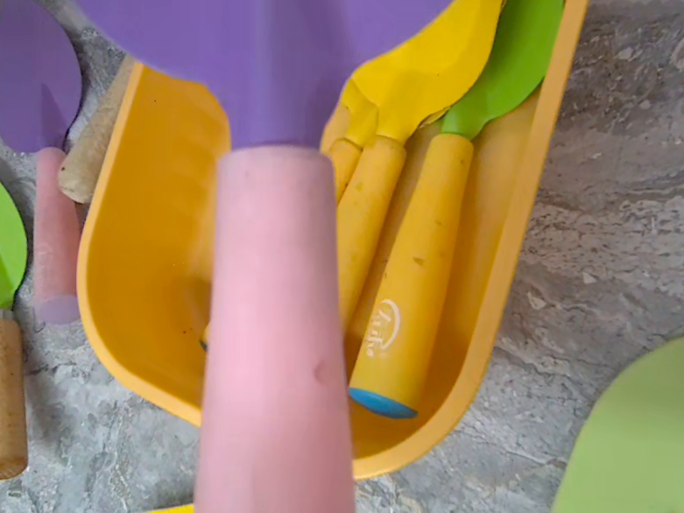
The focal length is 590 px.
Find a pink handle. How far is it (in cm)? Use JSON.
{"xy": [52, 214], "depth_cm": 31.6}
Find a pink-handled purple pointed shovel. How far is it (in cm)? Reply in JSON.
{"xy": [34, 61], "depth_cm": 37.3}
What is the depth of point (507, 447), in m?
0.22
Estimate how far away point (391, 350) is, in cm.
20.4
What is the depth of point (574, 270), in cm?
22.1
